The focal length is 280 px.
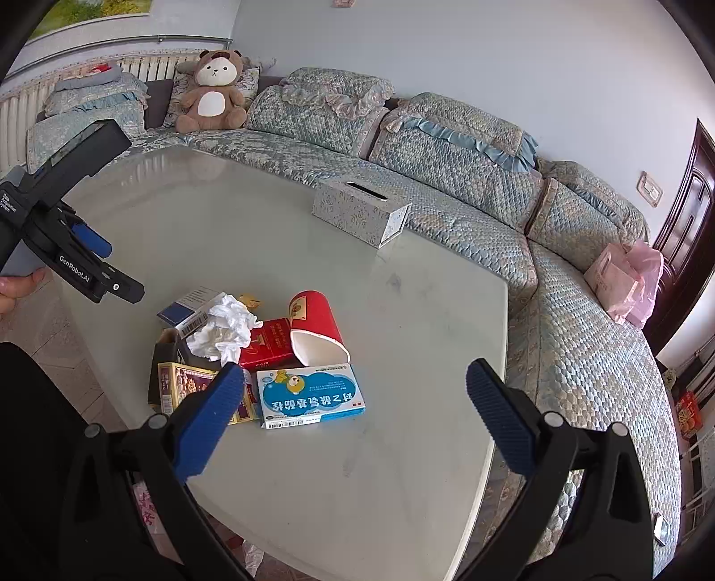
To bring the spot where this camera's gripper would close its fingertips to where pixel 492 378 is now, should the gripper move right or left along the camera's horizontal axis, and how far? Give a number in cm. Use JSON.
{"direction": "right", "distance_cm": 5.1}

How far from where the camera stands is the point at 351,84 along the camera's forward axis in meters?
1.345

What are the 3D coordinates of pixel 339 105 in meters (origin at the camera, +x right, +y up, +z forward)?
(-0.106, 1.046, 1.339)

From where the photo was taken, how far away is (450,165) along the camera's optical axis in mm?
1245

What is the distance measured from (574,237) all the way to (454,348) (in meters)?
1.211

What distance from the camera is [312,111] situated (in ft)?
4.582

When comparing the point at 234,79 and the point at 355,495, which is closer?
the point at 355,495

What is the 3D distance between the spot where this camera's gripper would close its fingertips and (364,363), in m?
0.227

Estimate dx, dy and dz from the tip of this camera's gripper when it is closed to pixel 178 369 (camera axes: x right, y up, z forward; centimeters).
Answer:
(-15.5, -3.4, 6.1)

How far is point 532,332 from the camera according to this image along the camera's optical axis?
2.253 feet

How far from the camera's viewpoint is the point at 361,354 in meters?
0.358

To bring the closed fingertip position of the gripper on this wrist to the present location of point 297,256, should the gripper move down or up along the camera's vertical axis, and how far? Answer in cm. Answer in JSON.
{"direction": "up", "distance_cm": 9.1}

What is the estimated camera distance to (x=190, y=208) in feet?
1.762

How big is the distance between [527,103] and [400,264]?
1.546m

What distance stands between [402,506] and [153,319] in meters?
0.383

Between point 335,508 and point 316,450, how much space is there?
0.067 meters

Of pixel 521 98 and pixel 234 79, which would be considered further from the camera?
pixel 234 79

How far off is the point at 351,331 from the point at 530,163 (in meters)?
1.404

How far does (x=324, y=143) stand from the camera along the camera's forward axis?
1430 millimetres

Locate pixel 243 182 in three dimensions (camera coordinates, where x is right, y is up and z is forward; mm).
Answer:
(-330, 302, 704)

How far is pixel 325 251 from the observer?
523mm

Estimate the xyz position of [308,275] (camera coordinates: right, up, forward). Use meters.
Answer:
(-0.083, 0.019, 0.455)

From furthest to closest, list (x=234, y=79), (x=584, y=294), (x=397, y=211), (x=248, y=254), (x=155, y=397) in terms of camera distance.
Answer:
(x=234, y=79) → (x=584, y=294) → (x=397, y=211) → (x=248, y=254) → (x=155, y=397)

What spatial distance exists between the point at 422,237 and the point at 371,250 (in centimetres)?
17.8

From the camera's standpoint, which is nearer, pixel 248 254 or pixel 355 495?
pixel 355 495

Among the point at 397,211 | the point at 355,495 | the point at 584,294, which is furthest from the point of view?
the point at 584,294

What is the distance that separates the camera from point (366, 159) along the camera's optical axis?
142.3 centimetres
